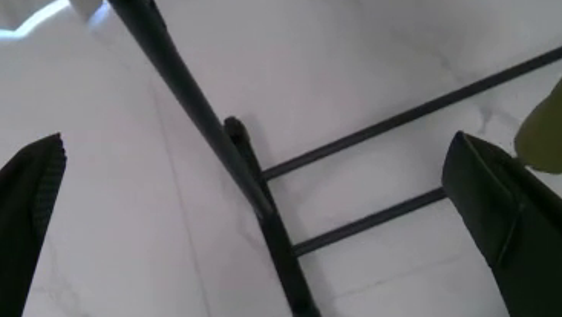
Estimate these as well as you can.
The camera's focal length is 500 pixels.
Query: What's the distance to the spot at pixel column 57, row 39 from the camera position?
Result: Depth: 110.7 cm.
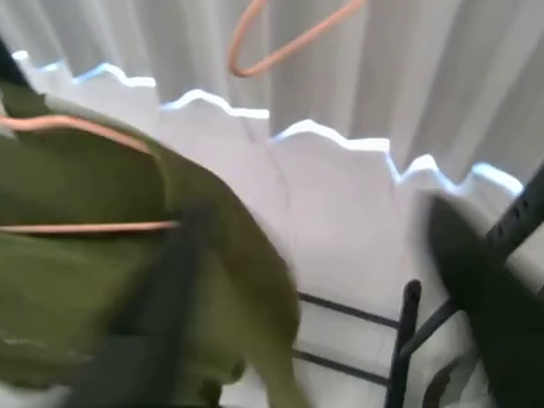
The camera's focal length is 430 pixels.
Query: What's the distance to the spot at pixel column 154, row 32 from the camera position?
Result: Depth: 128.3 cm.
